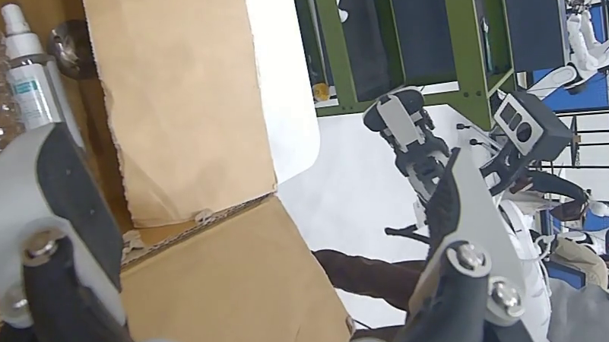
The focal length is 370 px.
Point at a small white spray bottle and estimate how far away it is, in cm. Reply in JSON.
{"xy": [29, 79], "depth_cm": 27.5}
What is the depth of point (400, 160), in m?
0.348
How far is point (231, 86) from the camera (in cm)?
28.6
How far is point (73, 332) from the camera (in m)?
0.066
